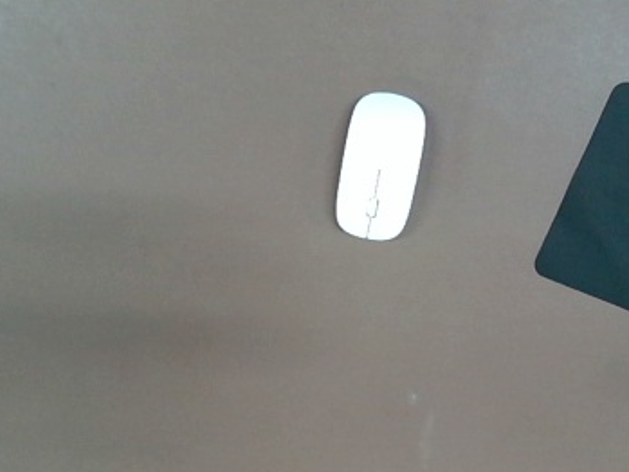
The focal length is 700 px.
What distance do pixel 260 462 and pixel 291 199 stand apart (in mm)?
235

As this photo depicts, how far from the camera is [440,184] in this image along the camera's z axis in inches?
21.66

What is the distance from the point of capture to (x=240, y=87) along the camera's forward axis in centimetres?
55.0

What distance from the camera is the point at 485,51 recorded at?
52.8 cm

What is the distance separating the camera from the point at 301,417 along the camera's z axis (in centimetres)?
59.7

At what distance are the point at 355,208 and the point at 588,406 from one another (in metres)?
0.263

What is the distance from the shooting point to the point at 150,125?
1.842 ft

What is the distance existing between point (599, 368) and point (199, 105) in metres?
0.390

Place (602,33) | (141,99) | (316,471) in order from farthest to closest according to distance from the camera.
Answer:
(316,471) → (141,99) → (602,33)

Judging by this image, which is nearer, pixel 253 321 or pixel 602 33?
pixel 602 33

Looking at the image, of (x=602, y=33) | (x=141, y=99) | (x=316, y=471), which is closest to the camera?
(x=602, y=33)

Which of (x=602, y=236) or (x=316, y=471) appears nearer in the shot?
(x=602, y=236)

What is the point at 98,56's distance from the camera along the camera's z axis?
1.822ft

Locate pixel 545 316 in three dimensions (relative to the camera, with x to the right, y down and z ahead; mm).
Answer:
(190, 66, 561)

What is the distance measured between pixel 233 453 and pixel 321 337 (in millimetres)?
134

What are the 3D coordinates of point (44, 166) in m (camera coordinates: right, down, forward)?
(-0.213, -0.054, 0.575)

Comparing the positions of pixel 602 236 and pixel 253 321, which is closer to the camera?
pixel 602 236

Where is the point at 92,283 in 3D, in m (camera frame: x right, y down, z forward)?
(-0.182, 0.040, 0.590)

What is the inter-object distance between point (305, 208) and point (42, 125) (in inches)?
8.47

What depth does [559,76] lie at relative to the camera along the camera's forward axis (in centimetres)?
52.6

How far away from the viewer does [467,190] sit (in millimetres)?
549

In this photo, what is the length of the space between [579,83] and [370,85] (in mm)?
159

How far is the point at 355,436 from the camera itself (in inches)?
23.48
